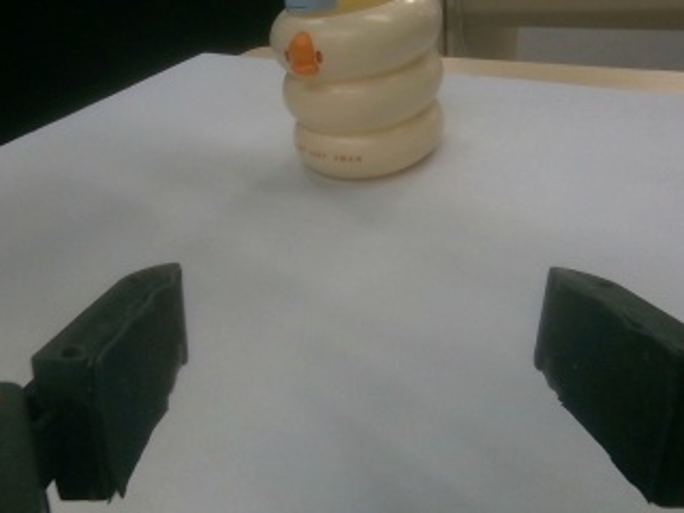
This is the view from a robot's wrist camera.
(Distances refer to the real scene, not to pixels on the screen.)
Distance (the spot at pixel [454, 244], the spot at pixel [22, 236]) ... 29 centimetres
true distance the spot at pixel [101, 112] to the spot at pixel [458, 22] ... 151 centimetres
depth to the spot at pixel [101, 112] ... 47 centimetres
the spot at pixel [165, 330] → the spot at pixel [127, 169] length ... 32 centimetres
